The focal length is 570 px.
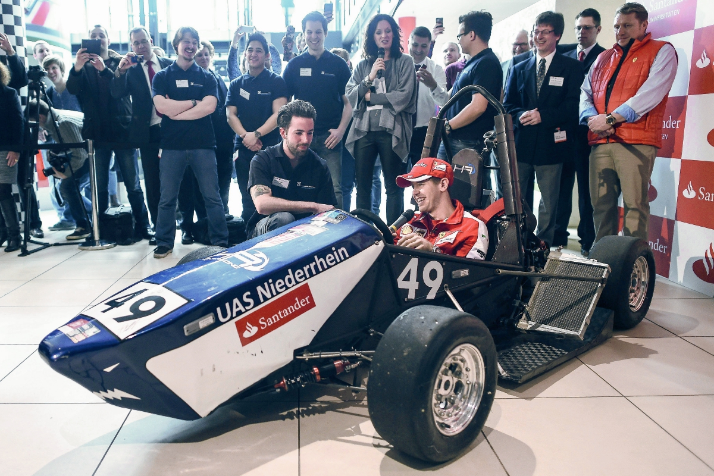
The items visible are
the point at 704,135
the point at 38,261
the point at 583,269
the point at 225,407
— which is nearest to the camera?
the point at 225,407

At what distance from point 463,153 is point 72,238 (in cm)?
456

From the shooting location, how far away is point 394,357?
190 cm

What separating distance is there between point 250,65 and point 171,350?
386 cm

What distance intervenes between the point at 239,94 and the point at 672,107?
3658 millimetres

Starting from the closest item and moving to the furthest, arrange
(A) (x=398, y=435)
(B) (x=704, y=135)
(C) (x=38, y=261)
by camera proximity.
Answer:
1. (A) (x=398, y=435)
2. (B) (x=704, y=135)
3. (C) (x=38, y=261)

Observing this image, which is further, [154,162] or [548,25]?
[154,162]

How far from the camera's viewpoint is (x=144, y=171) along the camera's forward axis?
5.66m

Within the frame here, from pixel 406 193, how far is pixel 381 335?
28.6 ft

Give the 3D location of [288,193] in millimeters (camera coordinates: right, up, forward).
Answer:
(-418, 276, 3523)

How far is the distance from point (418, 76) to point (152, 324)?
3.53 metres

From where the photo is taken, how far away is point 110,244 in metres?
5.73

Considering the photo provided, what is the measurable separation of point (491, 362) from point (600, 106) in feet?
9.83

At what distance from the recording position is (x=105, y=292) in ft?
13.5

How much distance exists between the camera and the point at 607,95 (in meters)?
4.30

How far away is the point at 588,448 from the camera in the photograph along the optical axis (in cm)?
213

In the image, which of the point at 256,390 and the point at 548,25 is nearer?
the point at 256,390

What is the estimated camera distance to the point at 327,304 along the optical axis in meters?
2.26

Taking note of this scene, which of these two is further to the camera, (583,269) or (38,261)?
(38,261)

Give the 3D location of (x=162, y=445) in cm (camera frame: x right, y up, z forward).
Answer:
(-72, -76, 211)

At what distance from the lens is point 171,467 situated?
1967 millimetres

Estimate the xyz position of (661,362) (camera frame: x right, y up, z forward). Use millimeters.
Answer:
(1561, -635, 2938)

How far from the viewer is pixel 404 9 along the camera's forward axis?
11.3 meters
